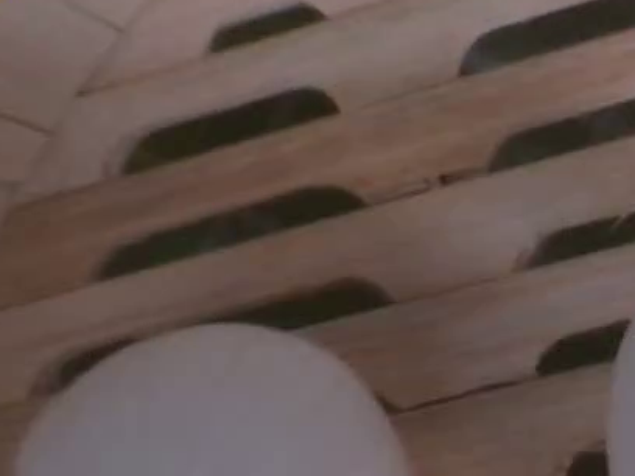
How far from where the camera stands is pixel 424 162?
0.205 meters

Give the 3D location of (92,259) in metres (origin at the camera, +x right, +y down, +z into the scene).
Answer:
(-0.034, 0.003, 0.214)

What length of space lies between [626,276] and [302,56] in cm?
5.9

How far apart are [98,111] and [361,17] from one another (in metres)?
0.043

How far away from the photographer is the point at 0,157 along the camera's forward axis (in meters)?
0.210

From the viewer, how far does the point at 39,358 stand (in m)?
0.217

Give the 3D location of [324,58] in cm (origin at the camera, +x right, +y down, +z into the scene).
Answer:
(0.1, -2.7, 21.1)

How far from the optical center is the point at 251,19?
8.43 inches

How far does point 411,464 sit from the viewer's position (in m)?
0.193

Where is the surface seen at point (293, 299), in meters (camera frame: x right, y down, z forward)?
(-0.003, 0.009, 0.207)

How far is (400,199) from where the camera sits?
0.204 m

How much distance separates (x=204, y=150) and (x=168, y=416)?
55 mm

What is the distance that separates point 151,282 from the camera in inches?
8.37

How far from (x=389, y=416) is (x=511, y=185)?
0.120 ft

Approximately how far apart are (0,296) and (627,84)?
0.099 meters

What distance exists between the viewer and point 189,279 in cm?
21.0

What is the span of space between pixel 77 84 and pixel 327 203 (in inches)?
1.67

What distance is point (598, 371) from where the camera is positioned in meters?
0.188
